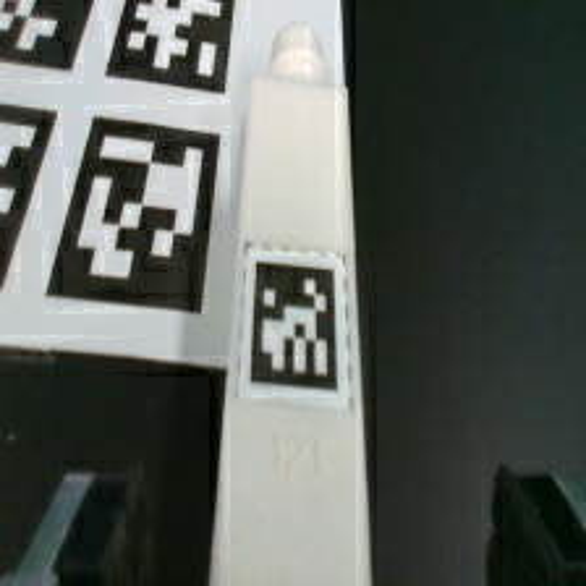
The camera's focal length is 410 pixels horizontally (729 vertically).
In this picture, how far from the camera is the point at (145, 440)? (in cm) Return JSON.
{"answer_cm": 11.5}
Distance between the point at (3, 257) and the point at (145, 440) please
(in cm) Return JSON.
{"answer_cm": 6.2}
Next: the point at (179, 508) or the point at (3, 257), which is closer to the camera? Return JSON.
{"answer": "point at (179, 508)"}
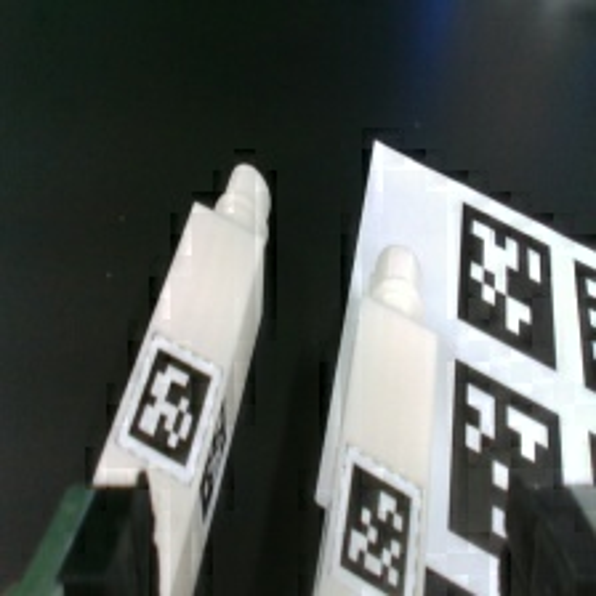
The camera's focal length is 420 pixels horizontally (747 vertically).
In this picture, how far from the camera is the point at (405, 240)? (in cm) Return JSON.
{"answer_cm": 22.1}
Distance between the point at (576, 294) and the point at (405, 240) please
(in cm) Return JSON.
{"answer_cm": 9.0}
Next: the point at (19, 506) or the point at (448, 371), which is closer to the camera? Return JSON.
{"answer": "point at (19, 506)"}
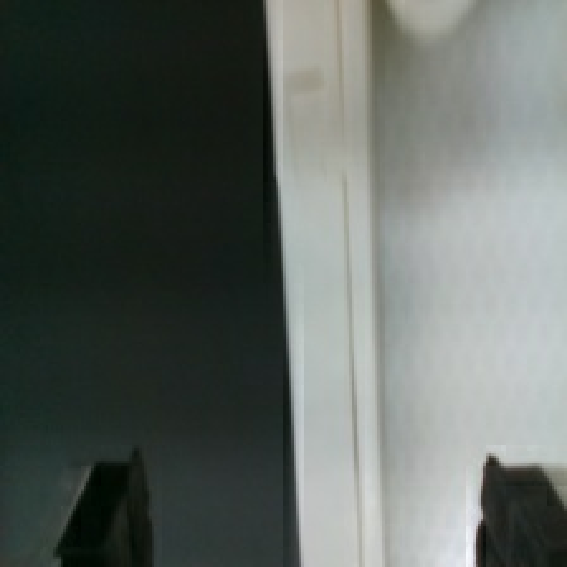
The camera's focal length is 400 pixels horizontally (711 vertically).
In this picture, how far from the camera is the point at (391, 46)? (in cm) Return JSON.
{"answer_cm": 12.4}
Distance between the point at (226, 79) and the point at (522, 439) please
(in cm) Return JSON.
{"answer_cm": 12.1}
Next: the point at (482, 74) or the point at (132, 193), which is closer to the camera? Return JSON.
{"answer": "point at (482, 74)"}
